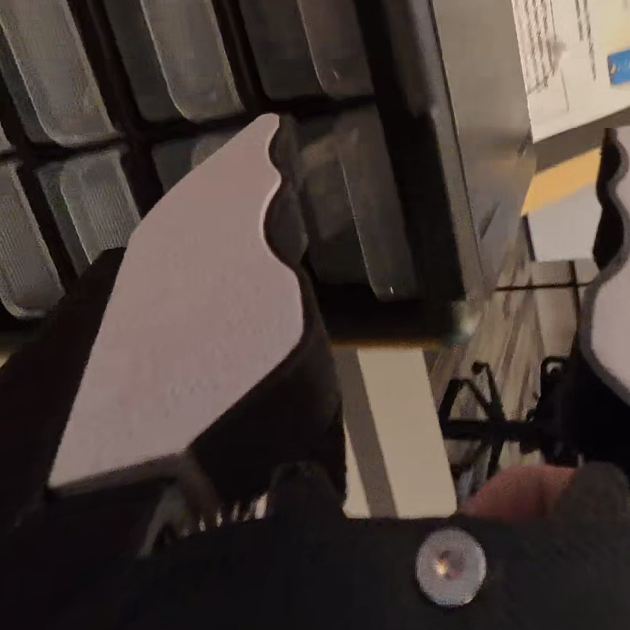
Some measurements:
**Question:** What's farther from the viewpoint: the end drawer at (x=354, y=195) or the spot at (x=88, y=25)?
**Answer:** The spot at (x=88, y=25) is deeper.

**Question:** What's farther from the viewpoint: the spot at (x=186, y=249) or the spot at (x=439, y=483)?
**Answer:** The spot at (x=439, y=483) is deeper.

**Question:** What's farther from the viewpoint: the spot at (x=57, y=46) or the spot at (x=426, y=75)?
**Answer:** The spot at (x=57, y=46) is deeper.

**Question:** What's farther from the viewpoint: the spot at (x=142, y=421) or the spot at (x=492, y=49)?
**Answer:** The spot at (x=492, y=49) is deeper.

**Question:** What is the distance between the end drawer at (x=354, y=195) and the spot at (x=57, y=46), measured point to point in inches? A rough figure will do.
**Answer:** Approximately 4 in.

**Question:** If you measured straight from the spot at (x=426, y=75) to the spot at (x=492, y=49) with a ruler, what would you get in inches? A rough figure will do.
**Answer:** About 3 in.

